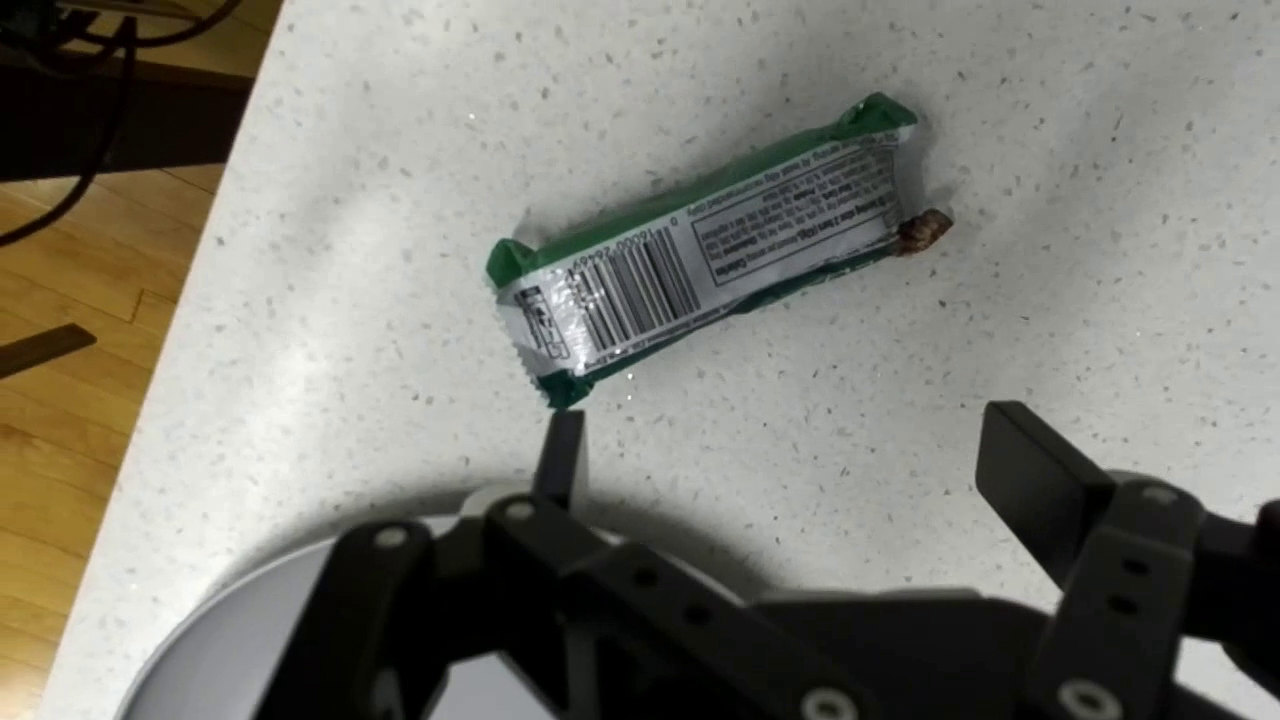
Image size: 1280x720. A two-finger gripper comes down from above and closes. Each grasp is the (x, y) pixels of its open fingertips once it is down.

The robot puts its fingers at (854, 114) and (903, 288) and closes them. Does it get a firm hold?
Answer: No

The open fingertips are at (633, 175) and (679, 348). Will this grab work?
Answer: Yes

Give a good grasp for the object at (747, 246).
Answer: [[679, 140], [755, 333]]

